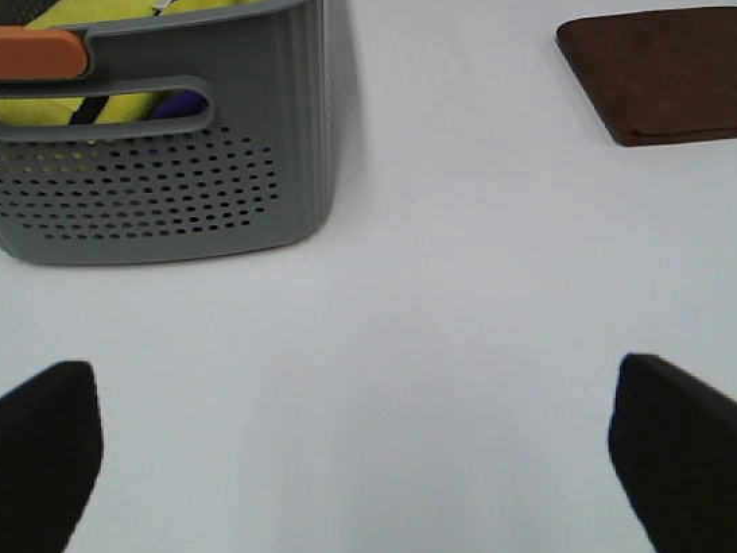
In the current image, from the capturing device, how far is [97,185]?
0.361m

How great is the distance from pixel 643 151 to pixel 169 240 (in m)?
0.339

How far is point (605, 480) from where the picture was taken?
351 mm

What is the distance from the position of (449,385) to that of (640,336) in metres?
0.117

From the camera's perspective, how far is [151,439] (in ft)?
1.194

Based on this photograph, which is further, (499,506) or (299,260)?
(299,260)

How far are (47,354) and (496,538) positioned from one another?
0.886 ft

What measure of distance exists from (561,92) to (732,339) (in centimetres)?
23.1

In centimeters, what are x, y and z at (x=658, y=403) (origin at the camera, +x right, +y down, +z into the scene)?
(4.6, 2.0, 10.8)

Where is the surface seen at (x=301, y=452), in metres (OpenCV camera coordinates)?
(-0.036, 0.092, 0.360)

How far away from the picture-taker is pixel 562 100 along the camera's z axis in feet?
1.706

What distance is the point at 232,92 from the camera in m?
0.315

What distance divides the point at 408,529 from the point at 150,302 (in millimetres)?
203

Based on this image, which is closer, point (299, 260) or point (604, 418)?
point (604, 418)

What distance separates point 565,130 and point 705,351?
19.2cm

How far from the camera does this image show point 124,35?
0.910ft

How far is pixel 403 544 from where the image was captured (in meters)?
0.335

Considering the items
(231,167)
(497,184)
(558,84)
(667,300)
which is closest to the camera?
(231,167)

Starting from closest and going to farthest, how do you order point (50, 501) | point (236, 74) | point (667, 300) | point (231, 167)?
point (50, 501)
point (236, 74)
point (231, 167)
point (667, 300)

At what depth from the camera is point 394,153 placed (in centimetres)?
48.9

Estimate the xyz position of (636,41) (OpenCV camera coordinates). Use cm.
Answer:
(22.0, -19.3, 54.2)

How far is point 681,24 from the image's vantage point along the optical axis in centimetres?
55.7

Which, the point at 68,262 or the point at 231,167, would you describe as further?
the point at 68,262
